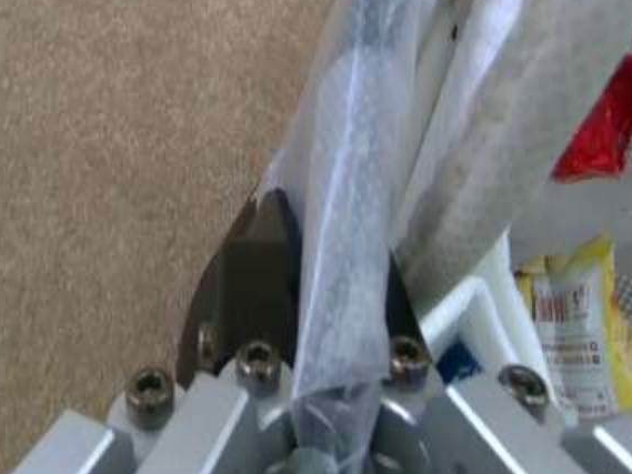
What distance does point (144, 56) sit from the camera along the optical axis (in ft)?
1.30

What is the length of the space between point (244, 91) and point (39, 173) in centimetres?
16.0

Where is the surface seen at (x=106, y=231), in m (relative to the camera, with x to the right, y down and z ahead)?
(-0.140, -0.003, 0.348)

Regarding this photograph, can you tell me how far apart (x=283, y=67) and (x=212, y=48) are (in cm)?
5.9

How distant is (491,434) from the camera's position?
0.08m

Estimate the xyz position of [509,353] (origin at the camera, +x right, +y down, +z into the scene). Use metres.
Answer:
(0.053, 0.024, 0.158)

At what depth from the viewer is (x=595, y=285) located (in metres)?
0.22

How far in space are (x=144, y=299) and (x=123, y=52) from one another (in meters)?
0.15

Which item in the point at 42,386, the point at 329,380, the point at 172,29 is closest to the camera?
the point at 329,380

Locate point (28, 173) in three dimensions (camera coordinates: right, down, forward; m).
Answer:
(-0.191, -0.032, 0.339)

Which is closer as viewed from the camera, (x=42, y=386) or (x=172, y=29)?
(x=42, y=386)

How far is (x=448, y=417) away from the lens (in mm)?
90

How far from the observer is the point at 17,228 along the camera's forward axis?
1.070ft

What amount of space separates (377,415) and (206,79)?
34.6 cm

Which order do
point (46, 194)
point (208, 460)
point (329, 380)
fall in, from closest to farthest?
point (208, 460) < point (329, 380) < point (46, 194)

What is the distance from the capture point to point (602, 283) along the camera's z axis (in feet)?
0.72

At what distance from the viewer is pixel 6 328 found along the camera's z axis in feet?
1.01

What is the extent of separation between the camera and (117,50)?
15.38 inches

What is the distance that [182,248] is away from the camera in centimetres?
36.5

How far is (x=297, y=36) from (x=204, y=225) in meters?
0.16

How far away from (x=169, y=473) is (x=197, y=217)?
0.31 metres

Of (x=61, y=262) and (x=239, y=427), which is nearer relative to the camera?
(x=239, y=427)

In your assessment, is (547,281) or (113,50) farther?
(113,50)
